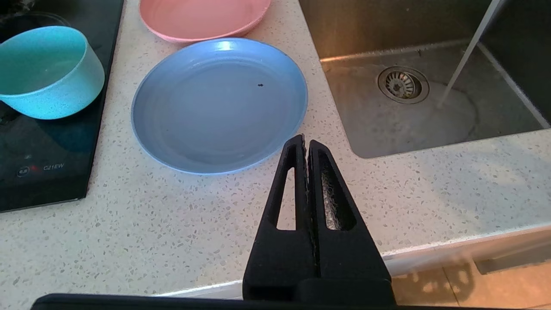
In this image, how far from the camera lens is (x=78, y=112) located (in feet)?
1.131

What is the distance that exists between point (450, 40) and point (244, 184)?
2.355 ft

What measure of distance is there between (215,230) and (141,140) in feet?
0.407

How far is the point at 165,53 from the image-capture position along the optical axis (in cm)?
39.1

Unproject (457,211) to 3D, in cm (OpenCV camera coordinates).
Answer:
(18.1, 5.1, 27.5)

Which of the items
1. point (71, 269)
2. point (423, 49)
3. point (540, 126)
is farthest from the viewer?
point (423, 49)

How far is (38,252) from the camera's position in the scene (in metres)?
0.268

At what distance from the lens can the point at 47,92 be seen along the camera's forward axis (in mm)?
285

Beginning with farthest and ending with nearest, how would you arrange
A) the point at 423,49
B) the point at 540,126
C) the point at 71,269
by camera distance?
the point at 423,49, the point at 540,126, the point at 71,269

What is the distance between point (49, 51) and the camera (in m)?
0.350

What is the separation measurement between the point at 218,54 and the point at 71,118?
0.199 metres

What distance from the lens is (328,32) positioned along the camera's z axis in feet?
2.070

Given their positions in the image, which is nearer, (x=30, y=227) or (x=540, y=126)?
(x=30, y=227)

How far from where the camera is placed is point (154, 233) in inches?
10.79

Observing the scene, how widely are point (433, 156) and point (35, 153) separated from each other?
45.3 cm

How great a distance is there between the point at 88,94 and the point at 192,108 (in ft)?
0.388

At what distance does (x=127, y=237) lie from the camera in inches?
10.74

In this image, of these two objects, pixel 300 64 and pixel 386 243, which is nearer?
pixel 386 243

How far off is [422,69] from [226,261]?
662 mm

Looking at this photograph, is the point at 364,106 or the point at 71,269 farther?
the point at 364,106

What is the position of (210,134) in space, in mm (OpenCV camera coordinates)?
(-76, -29, 325)

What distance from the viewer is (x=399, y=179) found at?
11.56 inches

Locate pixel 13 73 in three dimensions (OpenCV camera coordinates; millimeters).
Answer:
(-316, -104, 332)
